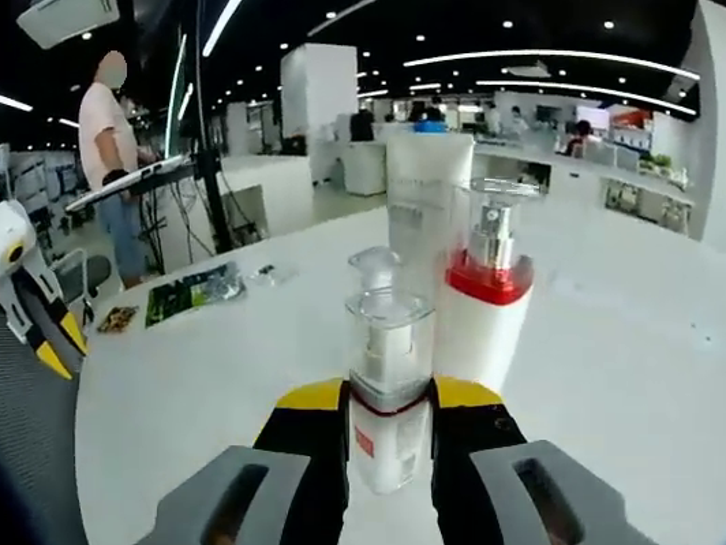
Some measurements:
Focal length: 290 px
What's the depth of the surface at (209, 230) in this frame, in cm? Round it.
166cm
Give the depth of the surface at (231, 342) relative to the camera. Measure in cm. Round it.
28cm
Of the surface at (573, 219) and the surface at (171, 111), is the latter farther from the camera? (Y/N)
N
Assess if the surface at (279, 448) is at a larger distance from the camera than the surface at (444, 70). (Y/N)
N
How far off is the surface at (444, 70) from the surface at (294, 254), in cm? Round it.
588cm
